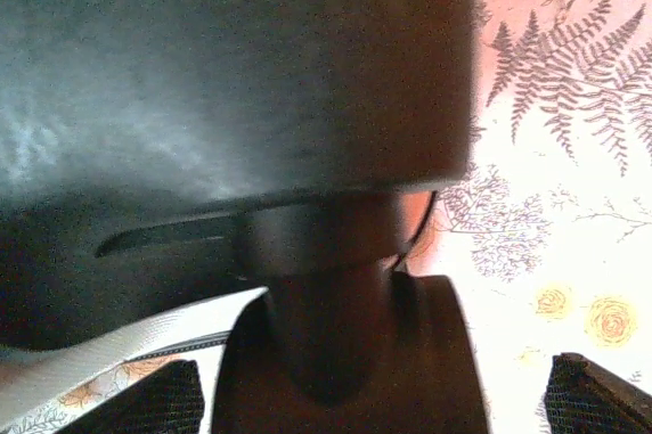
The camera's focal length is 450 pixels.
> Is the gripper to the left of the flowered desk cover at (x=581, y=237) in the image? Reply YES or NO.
YES
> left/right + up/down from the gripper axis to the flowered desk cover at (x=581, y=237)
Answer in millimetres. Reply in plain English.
To center the flowered desk cover at (x=581, y=237) on the tool axis, the gripper moves 131 mm to the right and 56 mm down.
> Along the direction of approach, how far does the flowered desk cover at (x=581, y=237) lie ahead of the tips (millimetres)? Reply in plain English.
Only counting the approach direction, the flowered desk cover at (x=581, y=237) is forward of the fingertip plane by 171 mm.
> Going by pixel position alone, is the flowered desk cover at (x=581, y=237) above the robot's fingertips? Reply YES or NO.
YES.
